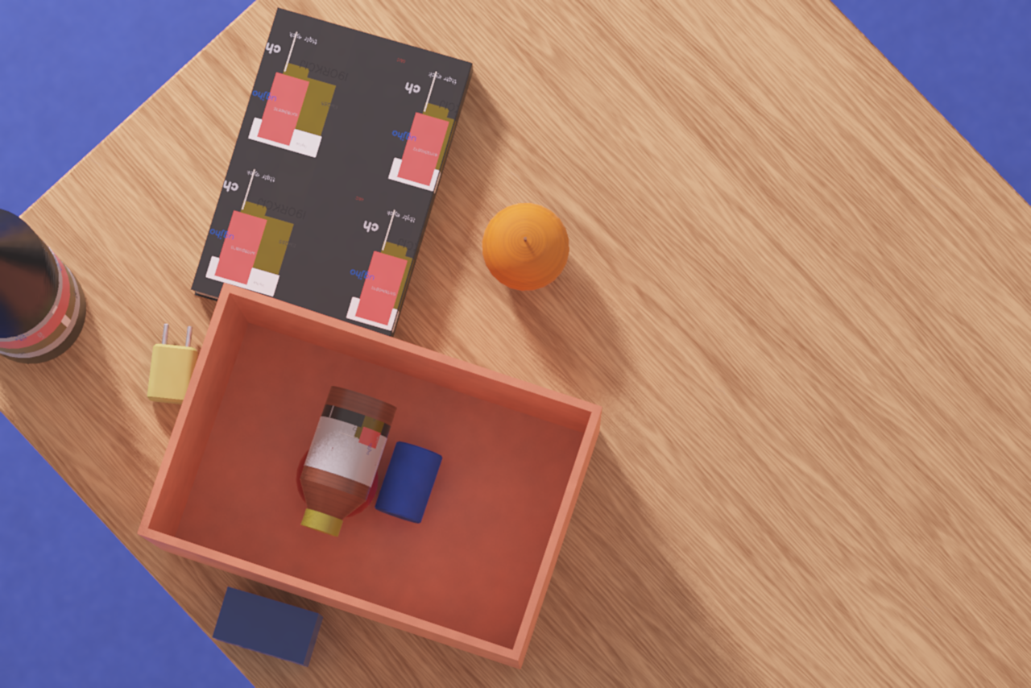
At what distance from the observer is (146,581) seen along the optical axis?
358.9 cm

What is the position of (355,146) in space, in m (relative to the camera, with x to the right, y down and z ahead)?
(-0.128, -0.158, 2.803)

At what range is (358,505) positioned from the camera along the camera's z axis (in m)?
2.697

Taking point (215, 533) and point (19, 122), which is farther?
point (19, 122)

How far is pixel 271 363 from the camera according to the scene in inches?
110.53

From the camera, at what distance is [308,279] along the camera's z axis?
2.789m

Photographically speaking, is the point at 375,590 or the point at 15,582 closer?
the point at 375,590

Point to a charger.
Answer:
(171, 370)

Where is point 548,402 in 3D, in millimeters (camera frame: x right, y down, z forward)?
(25, 44, 2664)

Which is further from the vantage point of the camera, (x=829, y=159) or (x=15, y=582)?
(x=15, y=582)

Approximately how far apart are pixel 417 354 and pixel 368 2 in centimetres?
35.6

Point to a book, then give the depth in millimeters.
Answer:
(334, 172), 2800 millimeters

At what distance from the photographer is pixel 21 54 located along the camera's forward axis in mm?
3662

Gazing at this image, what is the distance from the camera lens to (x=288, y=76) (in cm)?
281.1

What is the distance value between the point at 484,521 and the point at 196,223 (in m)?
0.334

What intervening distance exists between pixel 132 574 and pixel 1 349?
0.890 metres

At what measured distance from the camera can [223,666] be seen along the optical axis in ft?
11.735

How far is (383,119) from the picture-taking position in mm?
2805

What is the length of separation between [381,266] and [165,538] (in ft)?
1.010
